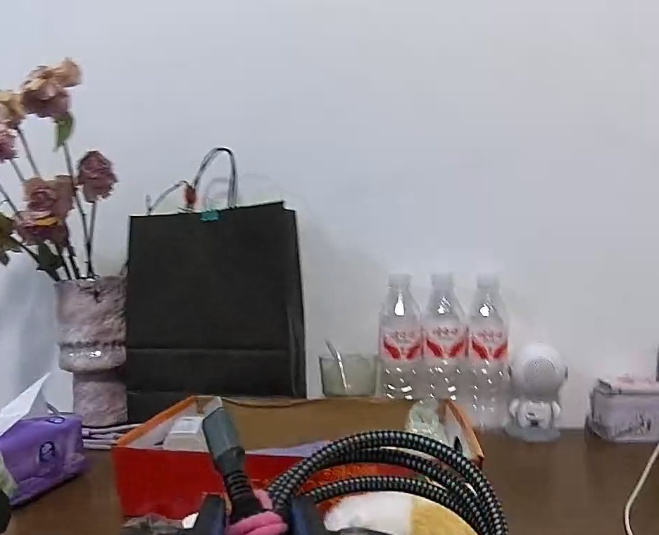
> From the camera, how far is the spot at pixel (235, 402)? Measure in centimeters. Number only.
63.8
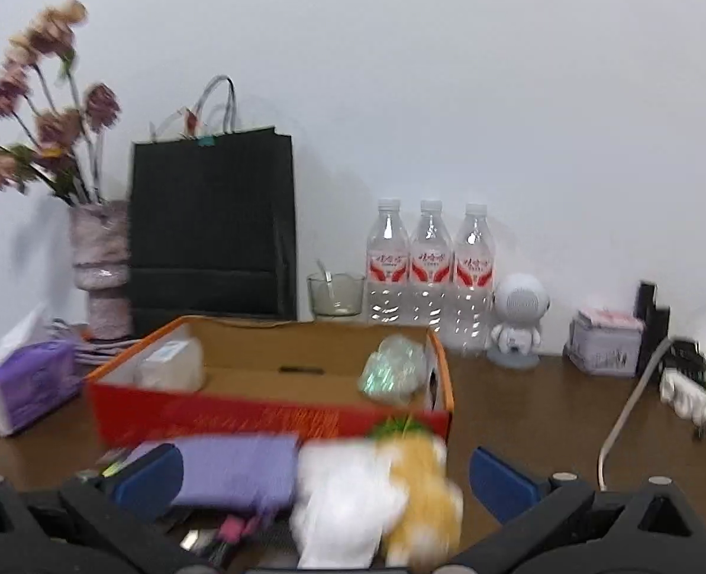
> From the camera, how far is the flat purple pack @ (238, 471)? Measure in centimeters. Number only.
27.1
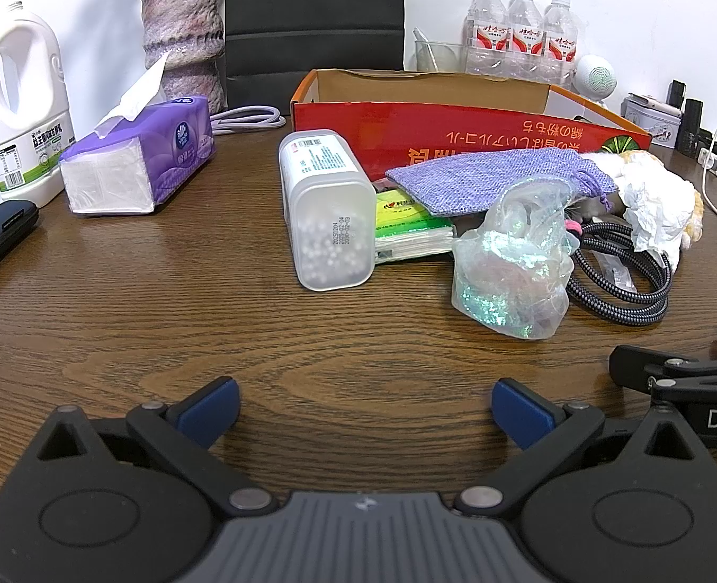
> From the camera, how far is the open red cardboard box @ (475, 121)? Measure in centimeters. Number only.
27.7
